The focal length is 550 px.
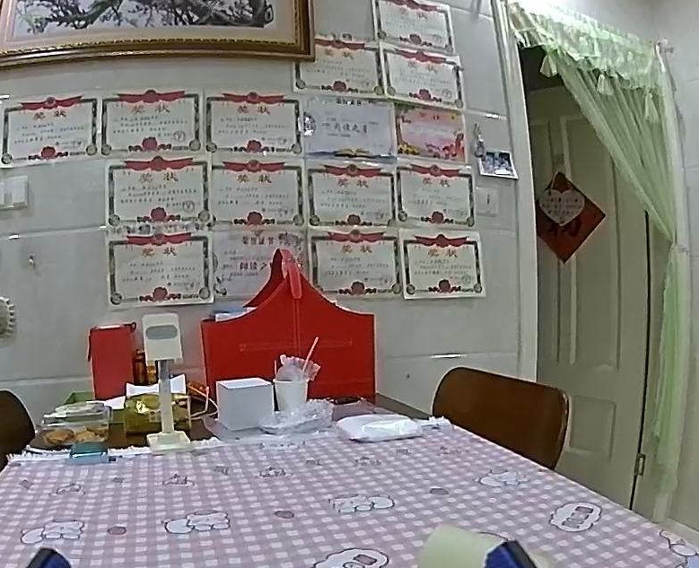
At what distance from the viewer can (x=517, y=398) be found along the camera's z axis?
43.08 inches

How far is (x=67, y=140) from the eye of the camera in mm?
1326

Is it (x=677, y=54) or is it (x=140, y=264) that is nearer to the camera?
(x=140, y=264)

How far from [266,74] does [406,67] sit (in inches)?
17.54

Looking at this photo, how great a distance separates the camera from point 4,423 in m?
0.945

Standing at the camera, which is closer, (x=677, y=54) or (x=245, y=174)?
(x=245, y=174)

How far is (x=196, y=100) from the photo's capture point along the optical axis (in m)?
1.448

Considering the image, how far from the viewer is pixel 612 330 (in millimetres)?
2318

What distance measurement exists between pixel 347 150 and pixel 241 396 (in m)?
0.835

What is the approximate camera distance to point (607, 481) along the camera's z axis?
2281 mm

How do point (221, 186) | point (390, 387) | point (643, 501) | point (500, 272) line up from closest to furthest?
point (221, 186) < point (390, 387) < point (500, 272) < point (643, 501)

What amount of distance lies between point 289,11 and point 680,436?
2.227m

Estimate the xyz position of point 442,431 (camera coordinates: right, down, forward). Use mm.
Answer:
(180, 271, 1011)

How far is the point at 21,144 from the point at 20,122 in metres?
0.065

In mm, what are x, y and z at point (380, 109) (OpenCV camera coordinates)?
(102, -531, 1627)

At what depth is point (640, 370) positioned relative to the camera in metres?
2.210

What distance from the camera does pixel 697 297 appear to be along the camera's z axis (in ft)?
6.750

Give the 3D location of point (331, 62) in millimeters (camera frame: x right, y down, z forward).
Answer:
(-36, -674, 1583)

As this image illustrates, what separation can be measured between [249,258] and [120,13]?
0.827 meters

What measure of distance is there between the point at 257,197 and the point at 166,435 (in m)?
0.776

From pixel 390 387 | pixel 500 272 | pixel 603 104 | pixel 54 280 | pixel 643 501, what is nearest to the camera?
pixel 54 280

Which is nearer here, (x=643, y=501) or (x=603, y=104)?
(x=603, y=104)

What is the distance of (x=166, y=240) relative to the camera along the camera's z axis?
141.1 cm
